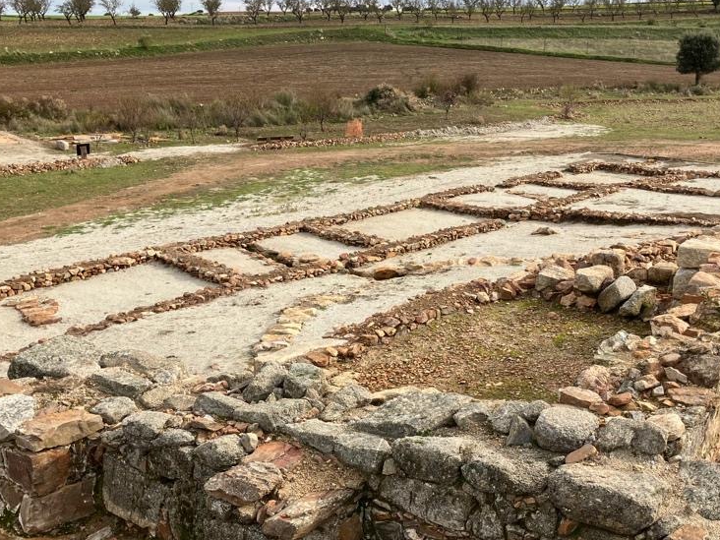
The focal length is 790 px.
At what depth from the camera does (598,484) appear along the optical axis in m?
3.89

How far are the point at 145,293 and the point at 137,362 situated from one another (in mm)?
5003

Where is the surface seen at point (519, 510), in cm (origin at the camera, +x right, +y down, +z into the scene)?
(84, 126, 407)

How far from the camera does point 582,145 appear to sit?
24242mm

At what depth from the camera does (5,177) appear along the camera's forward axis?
20.9 m

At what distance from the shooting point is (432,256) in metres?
13.1

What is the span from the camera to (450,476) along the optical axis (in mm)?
4252

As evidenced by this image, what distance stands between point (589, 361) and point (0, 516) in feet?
16.7

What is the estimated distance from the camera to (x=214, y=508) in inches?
182

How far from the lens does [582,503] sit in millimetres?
3881

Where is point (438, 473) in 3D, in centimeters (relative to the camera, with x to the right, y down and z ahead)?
(43, 112, 429)

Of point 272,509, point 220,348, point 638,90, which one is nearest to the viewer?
point 272,509

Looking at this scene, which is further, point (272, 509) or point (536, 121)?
point (536, 121)

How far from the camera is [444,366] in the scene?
766 cm

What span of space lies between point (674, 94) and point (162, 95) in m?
24.9

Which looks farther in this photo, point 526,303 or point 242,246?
point 242,246

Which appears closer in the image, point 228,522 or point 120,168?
point 228,522

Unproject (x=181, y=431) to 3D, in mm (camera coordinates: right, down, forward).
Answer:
(-1149, 1042, 5133)

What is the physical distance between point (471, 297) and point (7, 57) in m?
55.2

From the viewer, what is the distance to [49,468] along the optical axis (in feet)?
17.5

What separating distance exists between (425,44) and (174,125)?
40204mm

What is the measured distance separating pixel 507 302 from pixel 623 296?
59.7 inches

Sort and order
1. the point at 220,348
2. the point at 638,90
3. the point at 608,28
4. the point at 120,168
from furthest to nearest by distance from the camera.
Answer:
the point at 608,28 > the point at 638,90 > the point at 120,168 > the point at 220,348
